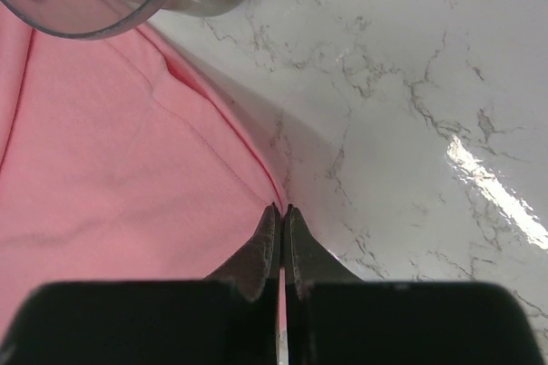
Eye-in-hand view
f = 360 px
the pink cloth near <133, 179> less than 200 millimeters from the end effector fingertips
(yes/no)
Yes.

